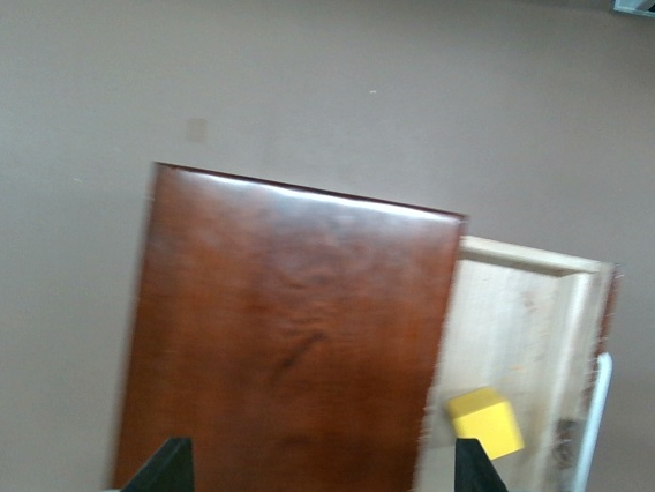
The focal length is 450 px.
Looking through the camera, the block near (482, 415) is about 41.0cm away.
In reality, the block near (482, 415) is 5.6cm wide.
